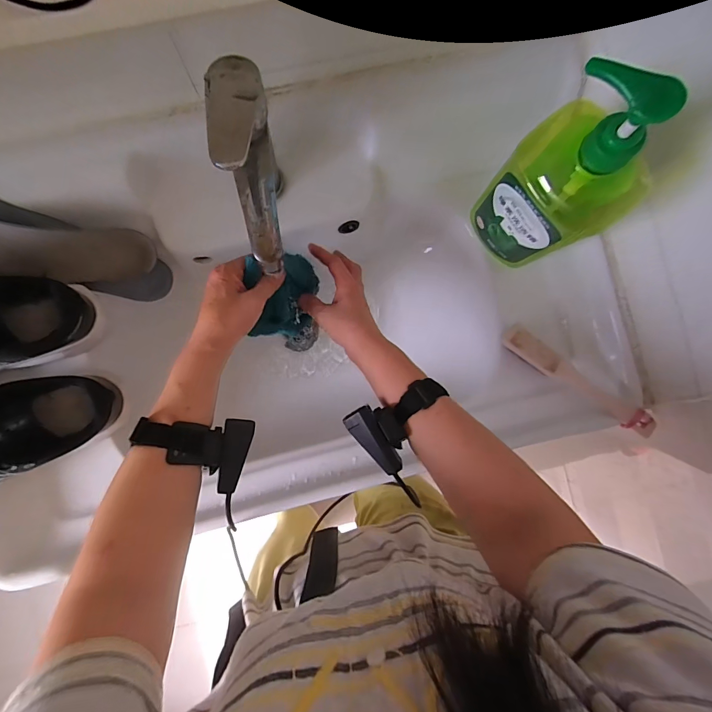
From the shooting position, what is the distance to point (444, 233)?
0.567 metres

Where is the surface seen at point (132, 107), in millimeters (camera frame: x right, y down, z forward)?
(-246, -274, 407)

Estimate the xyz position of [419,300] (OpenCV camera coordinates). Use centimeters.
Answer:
(10.2, -9.1, 61.4)

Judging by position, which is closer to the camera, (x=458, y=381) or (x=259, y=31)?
(x=259, y=31)

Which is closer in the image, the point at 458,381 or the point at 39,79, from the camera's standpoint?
the point at 39,79

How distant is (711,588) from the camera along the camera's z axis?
49.3 cm

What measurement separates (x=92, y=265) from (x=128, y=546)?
0.338m

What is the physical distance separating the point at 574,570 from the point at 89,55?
2.013ft

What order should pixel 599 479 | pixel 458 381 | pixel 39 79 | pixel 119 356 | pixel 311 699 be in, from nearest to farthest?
pixel 311 699 → pixel 39 79 → pixel 119 356 → pixel 458 381 → pixel 599 479

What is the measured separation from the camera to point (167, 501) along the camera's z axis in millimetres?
315

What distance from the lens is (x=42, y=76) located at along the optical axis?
14.76 inches

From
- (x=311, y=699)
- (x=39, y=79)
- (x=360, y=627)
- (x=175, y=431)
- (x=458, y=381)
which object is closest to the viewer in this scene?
(x=311, y=699)

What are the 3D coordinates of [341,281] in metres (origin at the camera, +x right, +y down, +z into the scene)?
(-0.016, -0.085, 0.429)

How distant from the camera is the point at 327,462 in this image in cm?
50.1

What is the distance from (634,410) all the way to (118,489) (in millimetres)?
575

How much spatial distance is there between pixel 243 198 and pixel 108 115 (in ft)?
0.712

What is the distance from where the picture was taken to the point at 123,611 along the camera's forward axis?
0.880ft

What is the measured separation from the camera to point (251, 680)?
0.663 feet

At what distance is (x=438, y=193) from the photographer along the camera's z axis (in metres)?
0.543

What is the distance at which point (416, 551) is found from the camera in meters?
0.417

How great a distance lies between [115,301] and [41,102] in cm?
22.1
